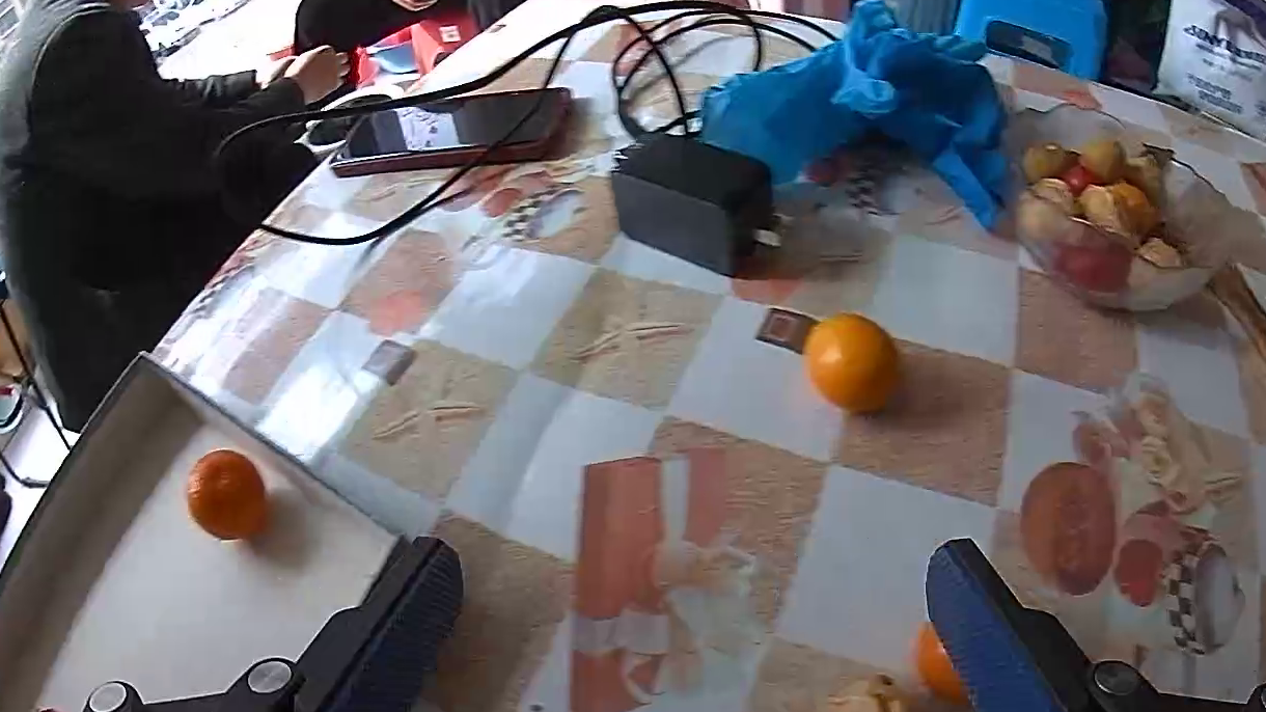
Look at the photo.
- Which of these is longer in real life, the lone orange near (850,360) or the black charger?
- The black charger
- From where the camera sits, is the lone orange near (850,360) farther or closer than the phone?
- Closer
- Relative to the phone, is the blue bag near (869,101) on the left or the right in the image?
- Right
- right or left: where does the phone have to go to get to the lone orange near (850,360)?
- Right
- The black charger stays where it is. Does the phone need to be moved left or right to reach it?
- Right
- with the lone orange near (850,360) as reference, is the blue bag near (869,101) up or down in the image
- Up
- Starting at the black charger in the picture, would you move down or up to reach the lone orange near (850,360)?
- Down
